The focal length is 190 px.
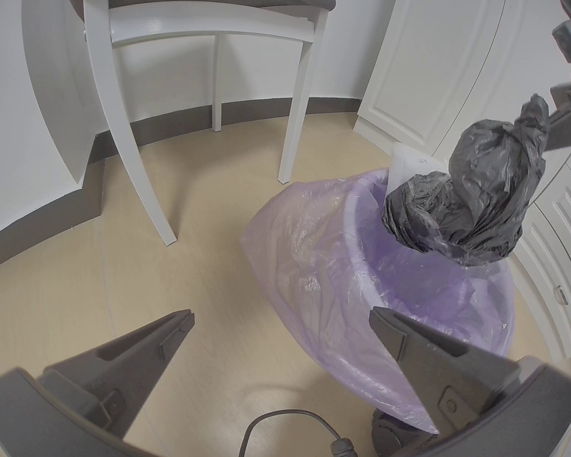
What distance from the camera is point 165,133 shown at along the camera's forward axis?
55.4 centimetres

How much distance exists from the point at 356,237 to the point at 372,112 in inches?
33.89

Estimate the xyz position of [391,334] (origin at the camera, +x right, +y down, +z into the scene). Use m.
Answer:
(0.047, 0.047, 0.072)

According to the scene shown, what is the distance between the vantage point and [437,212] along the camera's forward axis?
0.412 feet

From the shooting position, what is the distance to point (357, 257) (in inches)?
5.01

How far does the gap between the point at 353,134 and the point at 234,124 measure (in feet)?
1.820

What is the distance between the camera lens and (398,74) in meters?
0.554

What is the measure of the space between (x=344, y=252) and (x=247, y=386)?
0.270 m

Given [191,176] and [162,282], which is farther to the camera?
[191,176]

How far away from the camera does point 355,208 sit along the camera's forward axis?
0.522ft

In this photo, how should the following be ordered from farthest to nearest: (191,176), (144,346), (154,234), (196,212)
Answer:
(191,176)
(196,212)
(154,234)
(144,346)

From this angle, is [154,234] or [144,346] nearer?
[144,346]

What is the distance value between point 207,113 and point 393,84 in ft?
2.448

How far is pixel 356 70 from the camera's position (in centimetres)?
82.4

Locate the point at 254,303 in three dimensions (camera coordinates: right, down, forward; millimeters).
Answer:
(-53, 133, 324)

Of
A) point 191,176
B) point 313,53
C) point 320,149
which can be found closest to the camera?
point 313,53

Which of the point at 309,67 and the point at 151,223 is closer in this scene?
the point at 309,67

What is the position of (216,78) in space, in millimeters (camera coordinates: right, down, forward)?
(-217, -479, 486)

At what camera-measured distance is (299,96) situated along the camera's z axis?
1.102 ft

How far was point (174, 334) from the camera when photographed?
0.240 feet

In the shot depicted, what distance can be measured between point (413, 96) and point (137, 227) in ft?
3.256

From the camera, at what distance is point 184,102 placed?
0.521 m

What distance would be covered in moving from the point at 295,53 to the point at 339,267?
86.7 cm
